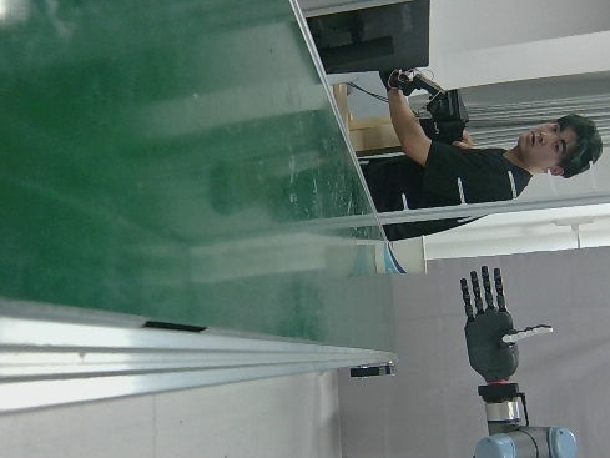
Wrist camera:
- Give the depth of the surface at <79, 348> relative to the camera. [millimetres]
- 137 millimetres
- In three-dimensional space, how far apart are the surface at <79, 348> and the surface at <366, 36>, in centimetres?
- 122.6 centimetres
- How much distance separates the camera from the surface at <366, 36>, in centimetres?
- 126.4 centimetres
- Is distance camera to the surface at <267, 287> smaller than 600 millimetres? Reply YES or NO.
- YES
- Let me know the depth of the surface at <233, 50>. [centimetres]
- 27.4 centimetres
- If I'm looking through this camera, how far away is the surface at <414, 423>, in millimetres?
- 1650 millimetres
